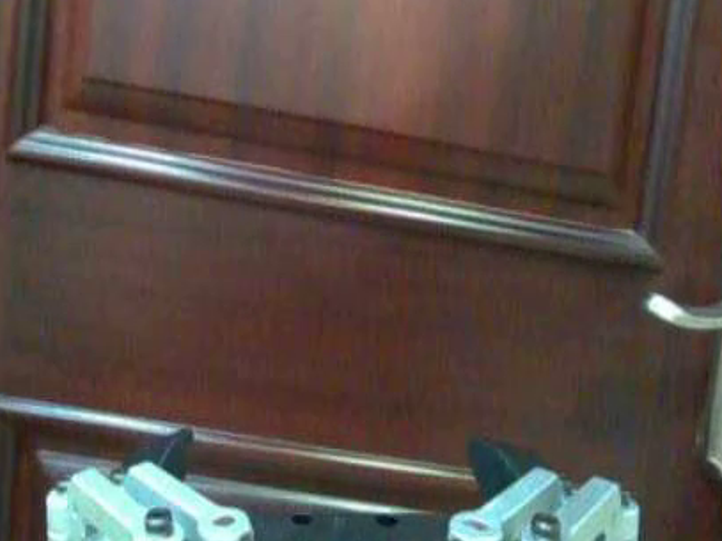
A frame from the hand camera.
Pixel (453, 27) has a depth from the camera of 38.9 cm.
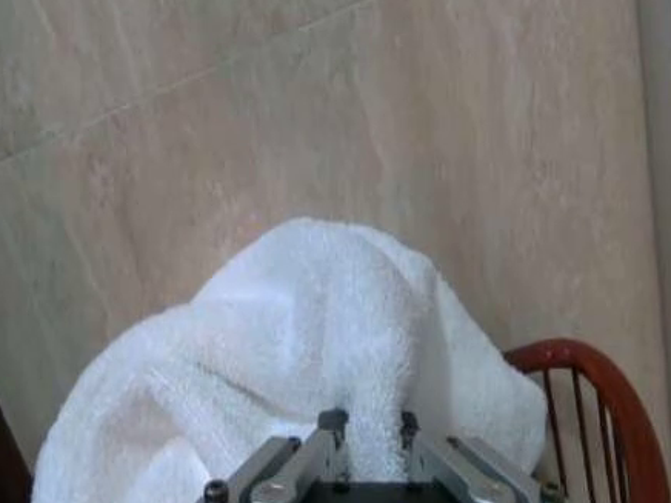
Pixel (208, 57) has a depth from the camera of 32.1 cm.
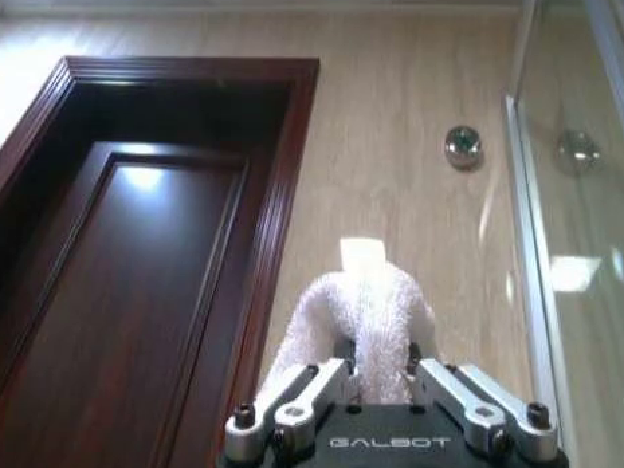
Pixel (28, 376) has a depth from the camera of 104.1 cm.
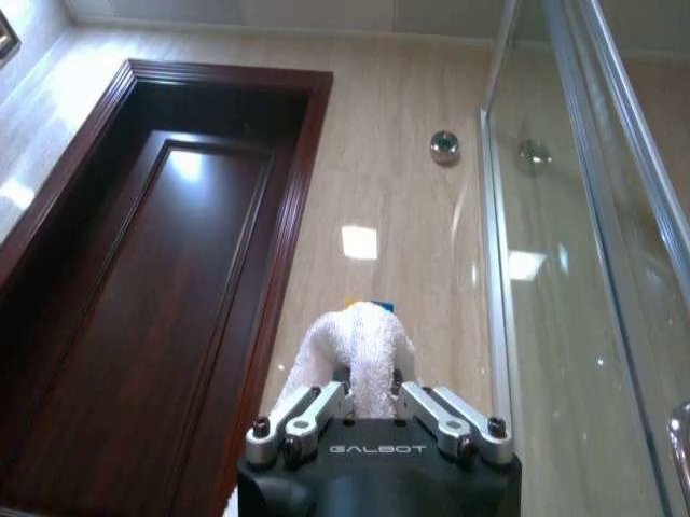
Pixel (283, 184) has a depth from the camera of 120.4 cm.
